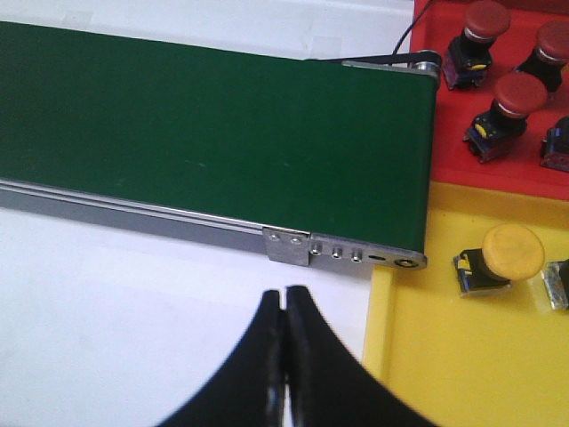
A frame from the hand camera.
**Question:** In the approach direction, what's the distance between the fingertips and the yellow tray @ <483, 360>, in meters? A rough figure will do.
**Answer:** The forward offset of the yellow tray @ <483, 360> from the gripper's fingertips along the gripper's pointing direction is 0.17 m.

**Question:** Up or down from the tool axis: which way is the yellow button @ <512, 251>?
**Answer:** In the gripper's own frame, pointing straight at the yellow button @ <512, 251> requires the gripper to move down.

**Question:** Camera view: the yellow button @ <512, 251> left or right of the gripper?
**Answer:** In the photo, the yellow button @ <512, 251> is found to the right of the gripper.

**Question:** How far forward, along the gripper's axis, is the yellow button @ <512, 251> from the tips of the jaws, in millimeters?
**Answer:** Moving straight along its axis, the tool tip reaches the level of the yellow button @ <512, 251> after 157 mm.

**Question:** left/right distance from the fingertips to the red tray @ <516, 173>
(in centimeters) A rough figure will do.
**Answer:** Lining my fingers up with the red tray @ <516, 173> takes a sideways move of 20 cm right.

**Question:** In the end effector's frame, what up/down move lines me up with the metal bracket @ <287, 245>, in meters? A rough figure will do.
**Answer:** In the gripper's own frame, the vertical correction needed to align with the metal bracket @ <287, 245> is 0.07 m down.

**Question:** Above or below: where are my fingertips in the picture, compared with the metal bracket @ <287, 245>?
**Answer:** In the picture, the fingertips are below the metal bracket @ <287, 245>.

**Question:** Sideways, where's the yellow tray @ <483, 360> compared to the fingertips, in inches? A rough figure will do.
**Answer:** The lateral offset of the yellow tray @ <483, 360> from the gripper fingertips is 6 in right.

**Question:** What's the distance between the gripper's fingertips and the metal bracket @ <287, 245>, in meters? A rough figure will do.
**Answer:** The straight-line distance between the gripper tips and the metal bracket @ <287, 245> is 0.21 m.

